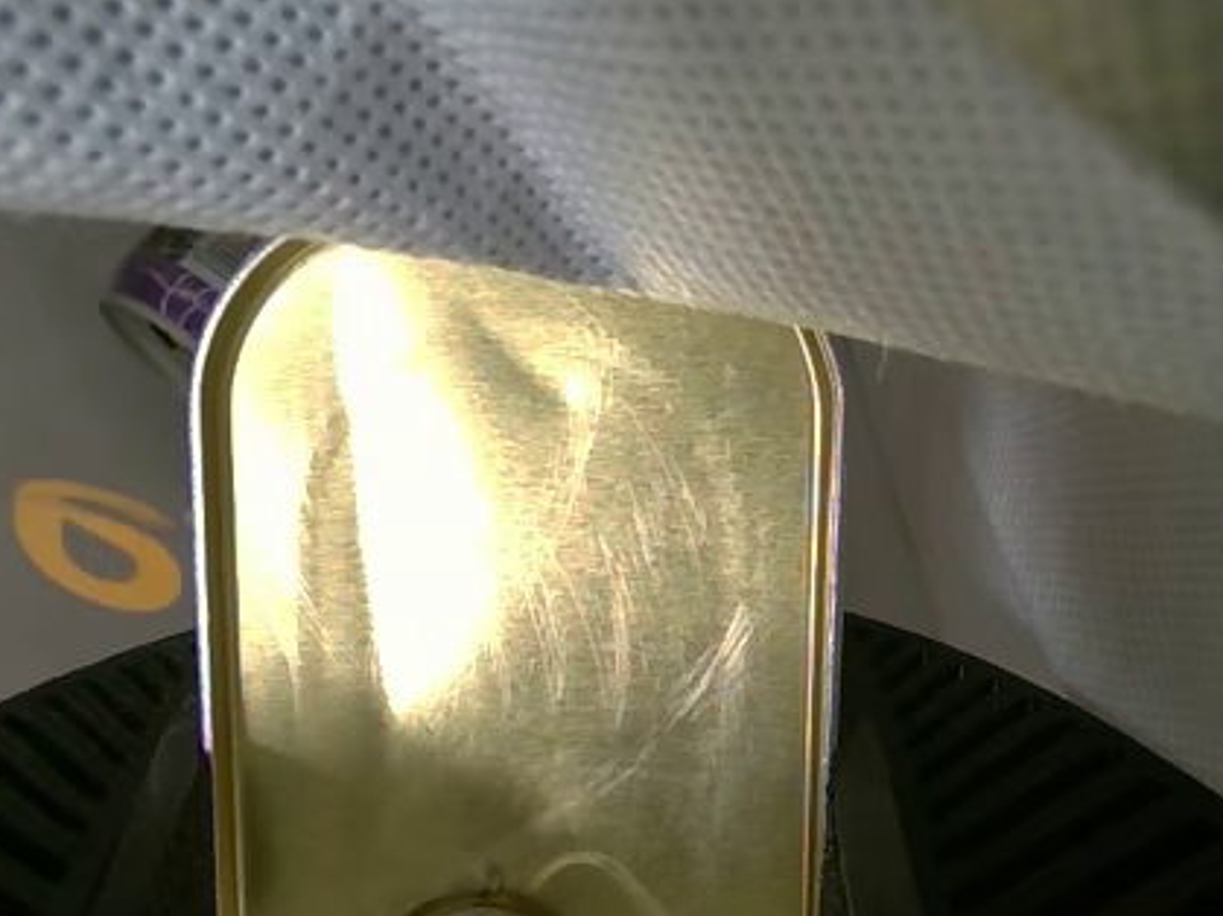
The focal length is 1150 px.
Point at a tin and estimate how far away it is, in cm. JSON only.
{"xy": [558, 745], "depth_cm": 9.7}
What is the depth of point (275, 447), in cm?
9.5
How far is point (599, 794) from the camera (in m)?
0.097
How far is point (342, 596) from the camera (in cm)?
9.6
